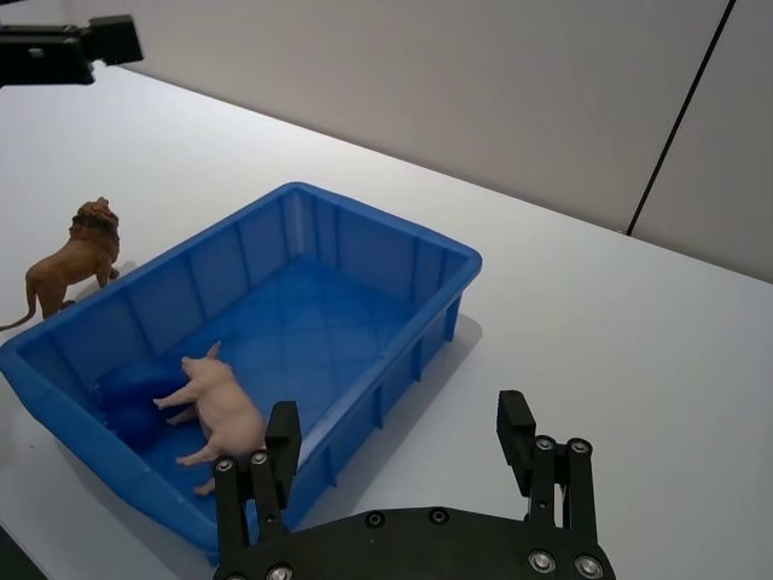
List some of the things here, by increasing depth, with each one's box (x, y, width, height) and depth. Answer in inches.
1. pink pig figurine: [153, 342, 113, 153], 10.5 in
2. dark blue object: [106, 404, 58, 48], 10.8 in
3. dark blue object: [95, 356, 92, 56], 10.9 in
4. brown lion figurine: [0, 197, 120, 134], 14.3 in
5. blue plastic bin: [0, 184, 481, 373], 15.2 in

